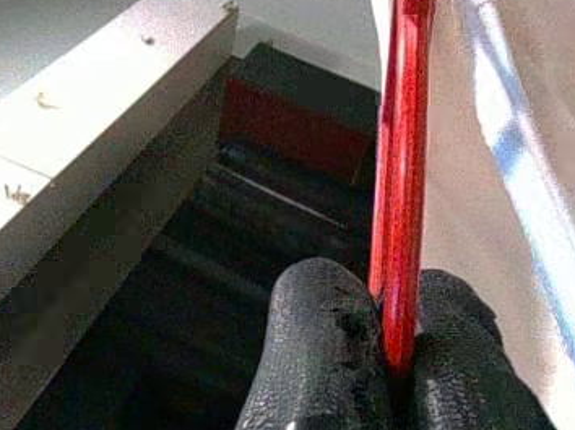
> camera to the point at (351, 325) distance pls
Roughly 7 cm from the viewpoint.
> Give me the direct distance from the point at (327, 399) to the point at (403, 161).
approx 3 cm
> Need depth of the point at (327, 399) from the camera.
Depth: 6 cm.
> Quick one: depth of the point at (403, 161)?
7 cm or so.
